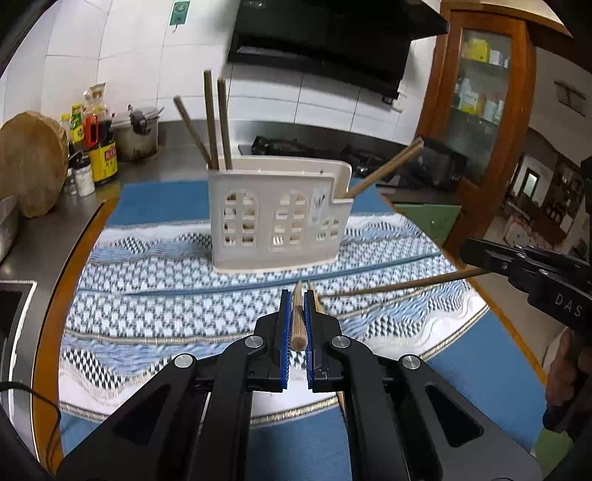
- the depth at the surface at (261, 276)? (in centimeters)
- 30.5 centimeters
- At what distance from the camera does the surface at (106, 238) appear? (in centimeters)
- 29.5 centimeters
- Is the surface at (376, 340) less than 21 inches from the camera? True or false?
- true
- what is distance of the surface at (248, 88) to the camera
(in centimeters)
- 83.4 centimeters
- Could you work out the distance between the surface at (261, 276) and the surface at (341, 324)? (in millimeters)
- 123 millimeters
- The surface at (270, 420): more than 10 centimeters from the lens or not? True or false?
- true
